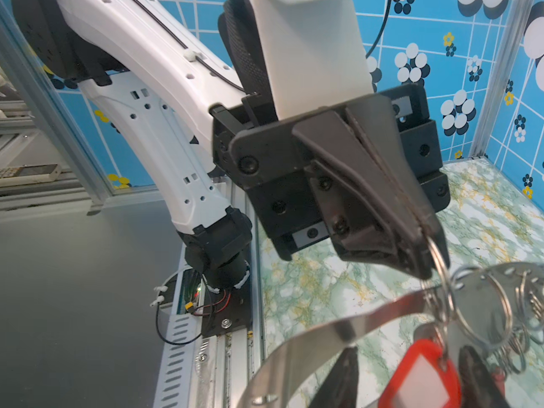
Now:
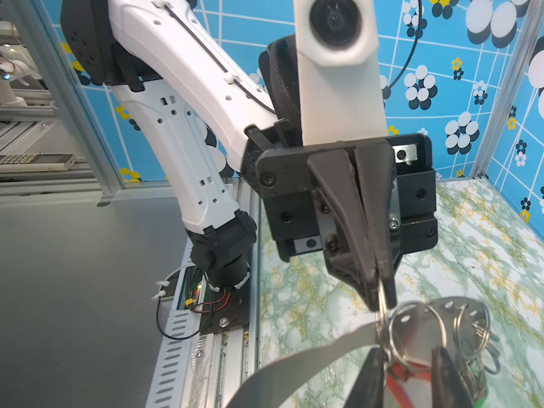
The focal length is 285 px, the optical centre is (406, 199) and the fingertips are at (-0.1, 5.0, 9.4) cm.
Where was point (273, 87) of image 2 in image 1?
[233, 52]
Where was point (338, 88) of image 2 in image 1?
[309, 36]
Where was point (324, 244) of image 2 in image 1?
[331, 227]
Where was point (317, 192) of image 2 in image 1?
[313, 165]
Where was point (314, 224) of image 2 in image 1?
[314, 208]
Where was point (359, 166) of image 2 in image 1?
[356, 123]
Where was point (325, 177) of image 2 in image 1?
[321, 143]
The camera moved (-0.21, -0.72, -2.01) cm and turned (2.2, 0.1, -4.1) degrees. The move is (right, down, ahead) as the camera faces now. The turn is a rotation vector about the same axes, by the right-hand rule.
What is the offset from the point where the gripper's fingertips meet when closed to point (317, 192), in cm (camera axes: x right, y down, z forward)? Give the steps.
In image 1: (313, 165)
Lens distortion: small, but non-square pixels can throw off triangulation
Depth by eye: about 14.8 cm
Right of the camera = (x - centre x) * depth / focal length = (317 - 406) * 14.8 / 285 = -4.6 cm
Down from the camera = (y - centre y) * depth / focal length = (192 - 199) * 14.8 / 285 = -0.4 cm
Offset = (right, down, depth) - fingertips = (-4.6, -0.4, 14.8) - (-0.1, 5.0, 9.4) = (-4.5, -5.4, 5.4) cm
Is that point where the fingertips would close? no
